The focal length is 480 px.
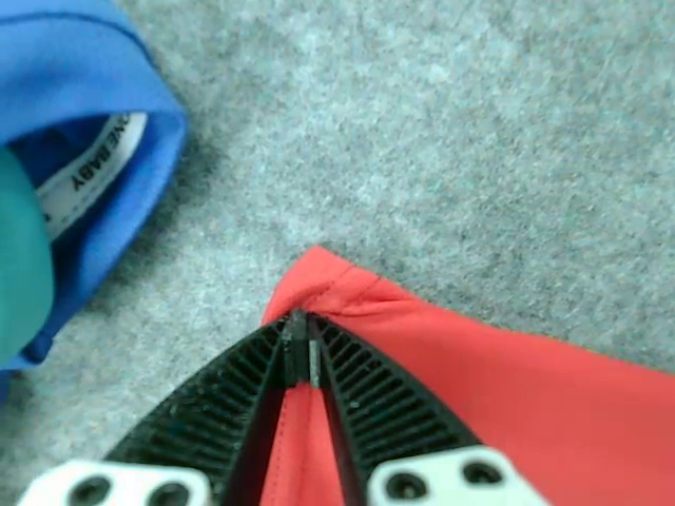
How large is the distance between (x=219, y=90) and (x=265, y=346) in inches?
2.44

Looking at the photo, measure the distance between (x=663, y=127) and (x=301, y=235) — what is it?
0.10 m

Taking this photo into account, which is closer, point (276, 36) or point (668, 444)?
point (276, 36)

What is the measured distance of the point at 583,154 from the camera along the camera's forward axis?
126mm

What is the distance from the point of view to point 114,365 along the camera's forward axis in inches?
5.07

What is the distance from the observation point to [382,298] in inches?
5.05

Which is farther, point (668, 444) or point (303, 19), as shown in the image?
point (668, 444)

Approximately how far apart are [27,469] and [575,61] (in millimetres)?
183

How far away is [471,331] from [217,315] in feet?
0.22

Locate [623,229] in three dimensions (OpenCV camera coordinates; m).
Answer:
(0.081, -0.005, 0.131)

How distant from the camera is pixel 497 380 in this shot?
0.430 ft

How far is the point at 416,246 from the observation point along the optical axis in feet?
0.42

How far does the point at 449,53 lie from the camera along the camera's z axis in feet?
0.39

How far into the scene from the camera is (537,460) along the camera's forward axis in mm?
135

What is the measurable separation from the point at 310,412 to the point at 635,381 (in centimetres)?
9.0

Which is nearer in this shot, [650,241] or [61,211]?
[61,211]

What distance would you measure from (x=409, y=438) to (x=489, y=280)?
63 mm

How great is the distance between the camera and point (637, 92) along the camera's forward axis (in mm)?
123

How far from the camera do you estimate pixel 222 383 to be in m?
0.09

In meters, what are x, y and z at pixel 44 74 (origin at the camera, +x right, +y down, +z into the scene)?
(-0.047, -0.029, 0.081)

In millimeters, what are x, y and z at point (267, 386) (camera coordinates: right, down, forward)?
(-12, 28, 97)
